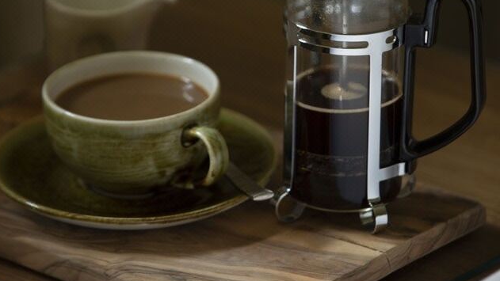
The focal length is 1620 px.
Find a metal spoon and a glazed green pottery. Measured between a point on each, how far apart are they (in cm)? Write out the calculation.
Metal spoon: at (247, 184), depth ≈ 92.4 cm
Glazed green pottery: at (99, 210), depth ≈ 91.7 cm
Offset across the image ≈ 8.5 cm
Depth offset = 92.4 - 91.7 = 0.7 cm
Total distance = √(offset across the image² + depth offset²) = √(8.5² + 0.7²) = 8.5 cm
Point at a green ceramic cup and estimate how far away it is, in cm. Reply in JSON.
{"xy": [142, 138], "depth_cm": 89.0}
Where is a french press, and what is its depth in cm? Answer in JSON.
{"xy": [358, 62], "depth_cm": 88.2}
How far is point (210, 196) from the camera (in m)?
0.928
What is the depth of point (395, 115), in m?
0.894
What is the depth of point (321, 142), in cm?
88.9
